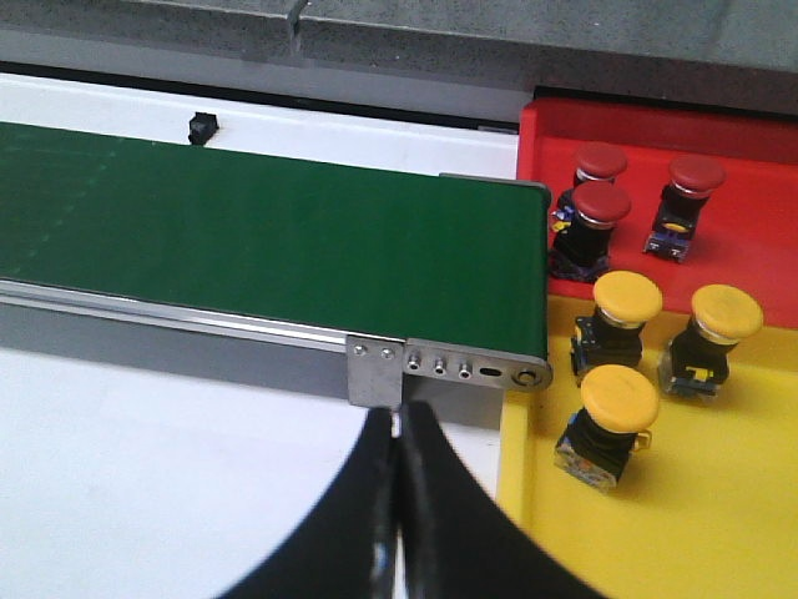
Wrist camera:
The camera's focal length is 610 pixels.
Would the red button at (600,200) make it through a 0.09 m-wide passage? yes
